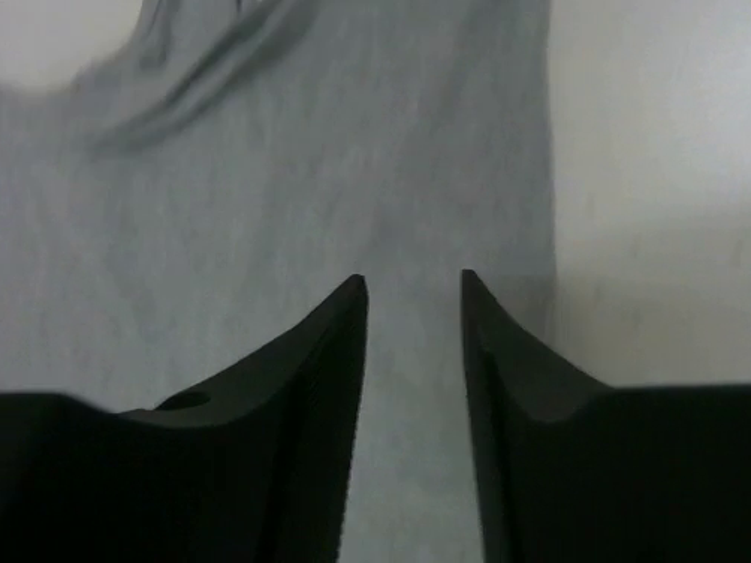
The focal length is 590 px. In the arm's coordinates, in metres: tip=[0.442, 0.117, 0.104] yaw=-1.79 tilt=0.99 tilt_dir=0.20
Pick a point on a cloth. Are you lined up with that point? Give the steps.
Cloth: at (304, 137)
Spot straight below the gripper: (531, 259)
Error right in the picture ≈ -0.106 m
Error up in the picture ≈ 0.052 m
Picture right, in the arm's axes = (cos(yaw), sin(yaw)) = (cos(-1.79), sin(-1.79)) = (-0.217, -0.976)
Picture up, in the arm's axes = (-sin(yaw), cos(yaw)) = (0.976, -0.217)
Move = error right * picture right + error up * picture up = -0.106 * (-0.217, -0.976) + 0.052 * (0.976, -0.217) = (0.074, 0.092) m
Goal = tip + move = (0.442, 0.117) + (0.074, 0.092) = (0.516, 0.209) m
Length of the move = sqrt(0.074^2 + 0.092^2) = 0.118 m
Lined up (within 0.02 m)? 0.118 >= 0.02, so no
